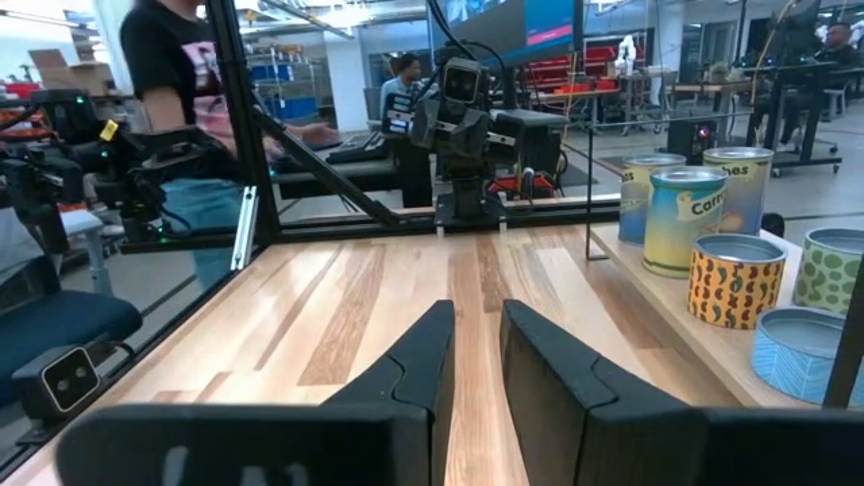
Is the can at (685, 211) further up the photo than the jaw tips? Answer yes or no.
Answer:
Yes.
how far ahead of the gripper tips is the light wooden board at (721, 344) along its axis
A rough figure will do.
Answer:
18cm.
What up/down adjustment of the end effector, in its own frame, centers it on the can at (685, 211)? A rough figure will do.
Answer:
Down: 6cm.
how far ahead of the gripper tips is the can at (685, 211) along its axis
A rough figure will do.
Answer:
30cm.
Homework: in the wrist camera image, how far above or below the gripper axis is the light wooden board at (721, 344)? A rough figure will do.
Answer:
Down: 13cm.
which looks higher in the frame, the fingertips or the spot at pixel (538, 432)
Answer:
The fingertips.
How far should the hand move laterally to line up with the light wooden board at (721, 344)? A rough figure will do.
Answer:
Right: 20cm.
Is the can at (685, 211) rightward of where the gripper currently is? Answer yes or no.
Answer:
Yes.
